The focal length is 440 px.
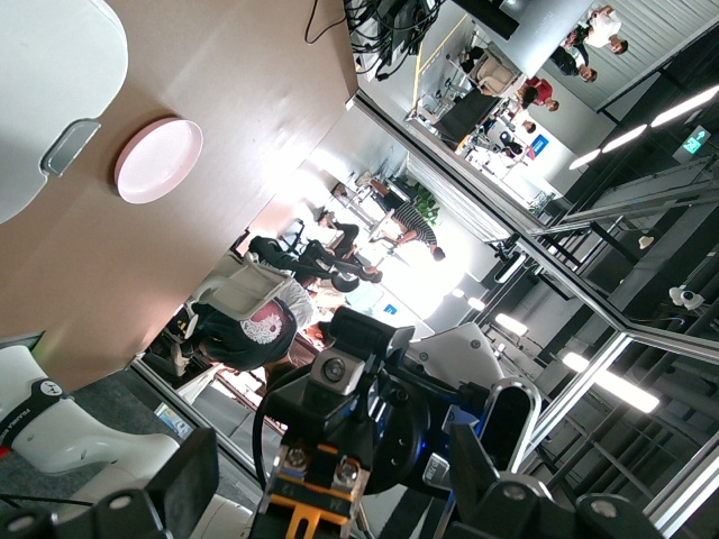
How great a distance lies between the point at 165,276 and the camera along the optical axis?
1210 millimetres

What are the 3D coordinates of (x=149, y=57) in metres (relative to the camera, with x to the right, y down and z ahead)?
(-0.303, -0.307, 0.612)

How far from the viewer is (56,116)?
1.189 feet

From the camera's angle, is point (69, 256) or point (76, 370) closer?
point (69, 256)

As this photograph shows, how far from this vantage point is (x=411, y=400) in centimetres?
26.1

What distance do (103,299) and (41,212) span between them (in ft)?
1.319

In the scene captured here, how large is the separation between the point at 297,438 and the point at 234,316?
2.061 meters

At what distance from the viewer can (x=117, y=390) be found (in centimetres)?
140.7

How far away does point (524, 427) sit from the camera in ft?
0.793

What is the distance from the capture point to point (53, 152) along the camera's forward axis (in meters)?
0.384

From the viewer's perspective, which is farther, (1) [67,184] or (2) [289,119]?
(2) [289,119]

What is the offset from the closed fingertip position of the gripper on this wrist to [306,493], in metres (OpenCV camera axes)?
(-0.015, 0.033, 0.024)

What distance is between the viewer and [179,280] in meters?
1.314

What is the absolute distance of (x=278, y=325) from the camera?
8.387ft

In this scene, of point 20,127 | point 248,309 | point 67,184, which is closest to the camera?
point 20,127

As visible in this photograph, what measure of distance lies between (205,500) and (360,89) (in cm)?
147.3

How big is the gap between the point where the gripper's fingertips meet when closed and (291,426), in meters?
0.042

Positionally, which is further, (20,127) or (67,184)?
(67,184)

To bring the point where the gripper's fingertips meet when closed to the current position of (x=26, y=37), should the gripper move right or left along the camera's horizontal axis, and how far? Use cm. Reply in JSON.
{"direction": "left", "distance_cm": 22.6}

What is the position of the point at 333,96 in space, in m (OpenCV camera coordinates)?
(-0.091, -0.532, 1.297)

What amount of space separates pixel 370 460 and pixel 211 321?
7.480 ft

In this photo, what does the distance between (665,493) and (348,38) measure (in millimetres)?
1220

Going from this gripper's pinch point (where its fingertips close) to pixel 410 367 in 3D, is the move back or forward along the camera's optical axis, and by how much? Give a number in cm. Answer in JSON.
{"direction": "forward", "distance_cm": 10.7}

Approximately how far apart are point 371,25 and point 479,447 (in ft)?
4.129

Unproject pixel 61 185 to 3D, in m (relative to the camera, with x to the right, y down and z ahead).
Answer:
(-0.452, -0.132, 0.644)

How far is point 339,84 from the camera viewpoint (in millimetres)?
1273

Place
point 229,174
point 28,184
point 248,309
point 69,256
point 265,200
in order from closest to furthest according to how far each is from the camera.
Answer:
point 28,184, point 69,256, point 229,174, point 265,200, point 248,309
